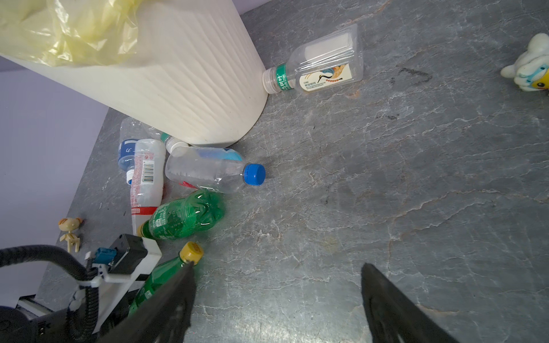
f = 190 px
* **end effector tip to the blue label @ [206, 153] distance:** 24.4 cm.
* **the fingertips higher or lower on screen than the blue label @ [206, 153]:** Lower.
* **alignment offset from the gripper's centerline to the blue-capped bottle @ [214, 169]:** 9.0 cm left, 4.6 cm down.
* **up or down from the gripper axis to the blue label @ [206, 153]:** Down.
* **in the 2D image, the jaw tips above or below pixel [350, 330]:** Above.
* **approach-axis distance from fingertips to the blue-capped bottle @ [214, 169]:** 19.1 cm.
